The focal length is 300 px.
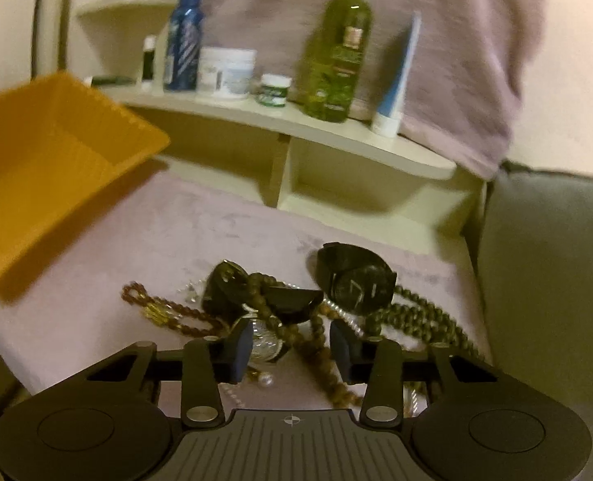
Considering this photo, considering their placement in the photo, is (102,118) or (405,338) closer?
(405,338)

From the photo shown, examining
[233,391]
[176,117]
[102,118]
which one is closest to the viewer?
[233,391]

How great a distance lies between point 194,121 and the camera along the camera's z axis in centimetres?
37.5

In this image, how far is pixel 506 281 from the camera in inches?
8.51

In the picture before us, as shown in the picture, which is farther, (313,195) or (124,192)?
(313,195)

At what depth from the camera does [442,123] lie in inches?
11.16

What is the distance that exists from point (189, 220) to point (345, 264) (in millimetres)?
147

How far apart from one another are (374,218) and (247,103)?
0.193 meters

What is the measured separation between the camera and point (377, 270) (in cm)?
21.0

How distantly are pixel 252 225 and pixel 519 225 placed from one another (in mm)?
248

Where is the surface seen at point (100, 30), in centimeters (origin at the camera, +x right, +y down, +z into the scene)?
(-27.9, -30.8, 29.1)

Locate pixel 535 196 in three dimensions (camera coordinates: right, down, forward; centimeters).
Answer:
(21.5, -4.2, 21.1)

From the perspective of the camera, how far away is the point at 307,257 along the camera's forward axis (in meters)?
0.262

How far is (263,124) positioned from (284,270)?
0.444 feet

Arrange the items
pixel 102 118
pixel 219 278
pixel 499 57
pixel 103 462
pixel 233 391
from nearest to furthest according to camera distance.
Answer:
1. pixel 103 462
2. pixel 233 391
3. pixel 219 278
4. pixel 499 57
5. pixel 102 118

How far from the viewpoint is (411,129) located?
0.965ft

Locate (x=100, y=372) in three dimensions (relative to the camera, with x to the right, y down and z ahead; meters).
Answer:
(-0.053, 0.035, 0.065)

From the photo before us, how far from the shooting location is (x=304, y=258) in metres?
0.260

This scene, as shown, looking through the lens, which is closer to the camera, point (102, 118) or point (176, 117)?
point (102, 118)

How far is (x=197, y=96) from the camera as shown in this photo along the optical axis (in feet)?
0.966

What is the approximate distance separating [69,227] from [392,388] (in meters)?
0.292

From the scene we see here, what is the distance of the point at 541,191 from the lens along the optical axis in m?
0.207

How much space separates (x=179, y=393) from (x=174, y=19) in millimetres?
360
